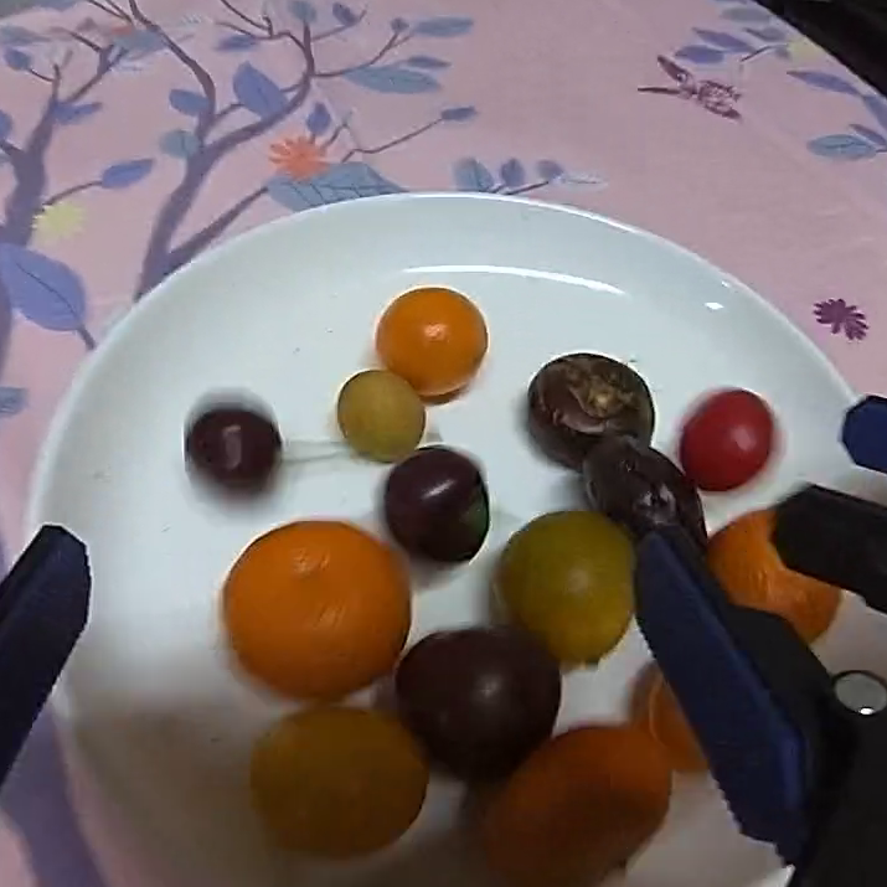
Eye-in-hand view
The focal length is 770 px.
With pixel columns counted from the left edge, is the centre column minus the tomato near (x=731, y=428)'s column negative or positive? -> Negative
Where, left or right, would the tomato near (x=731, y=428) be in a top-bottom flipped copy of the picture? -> Right
